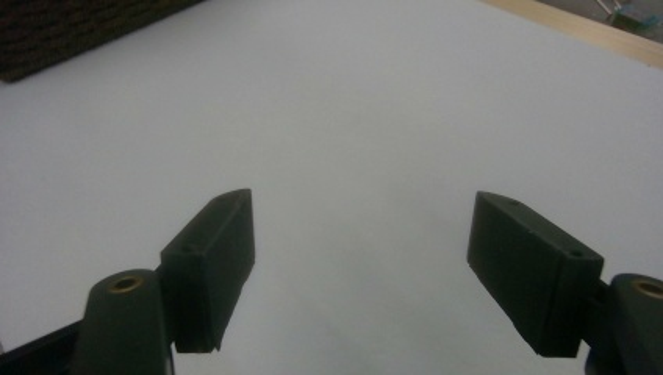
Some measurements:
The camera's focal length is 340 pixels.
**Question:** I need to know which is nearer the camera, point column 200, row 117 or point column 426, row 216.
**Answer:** Closer: point column 426, row 216

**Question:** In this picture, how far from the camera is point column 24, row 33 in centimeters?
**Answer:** Roughly 28.7 cm.

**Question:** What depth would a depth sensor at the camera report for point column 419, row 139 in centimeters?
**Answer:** It's 26.1 cm away.

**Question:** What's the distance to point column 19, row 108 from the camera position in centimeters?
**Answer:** It's 28.2 cm away.

